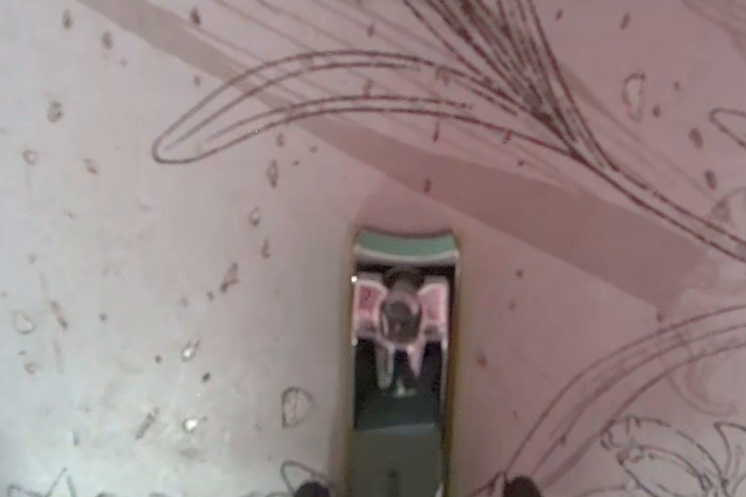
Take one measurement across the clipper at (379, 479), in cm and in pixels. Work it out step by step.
Actual size ≈ 1.6 cm
Endpoints: (341, 479), (448, 481)
Apparent size = sqrt((448 - 341)^2 + (481 - 479)^2) = 107 px
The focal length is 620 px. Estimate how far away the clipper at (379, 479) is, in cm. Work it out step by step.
Depth = focal length * actual size / apparent size = 620 * 1.6 / 107 = 9.3 cm
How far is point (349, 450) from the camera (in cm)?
9.1
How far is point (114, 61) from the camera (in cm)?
8.8
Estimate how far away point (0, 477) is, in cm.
10.0
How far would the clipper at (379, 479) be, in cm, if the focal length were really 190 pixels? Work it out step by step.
Depth = focal length * actual size / apparent size = 190 * 1.6 / 107 = 2.8 cm
